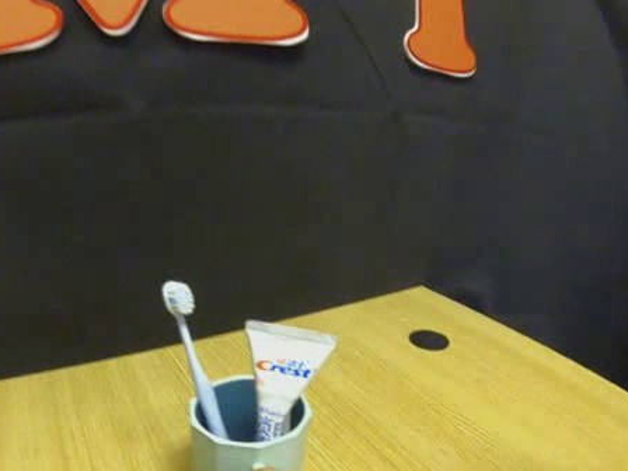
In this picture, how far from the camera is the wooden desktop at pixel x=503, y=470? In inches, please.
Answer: Around 12.8 in.
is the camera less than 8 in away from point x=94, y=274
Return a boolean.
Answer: False
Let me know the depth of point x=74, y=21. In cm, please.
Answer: Around 33.2 cm.
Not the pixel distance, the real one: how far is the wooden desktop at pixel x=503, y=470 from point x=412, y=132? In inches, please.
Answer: Around 16.4 in.
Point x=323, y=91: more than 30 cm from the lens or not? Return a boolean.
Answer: True
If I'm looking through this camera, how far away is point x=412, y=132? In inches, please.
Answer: Around 21.2 in.
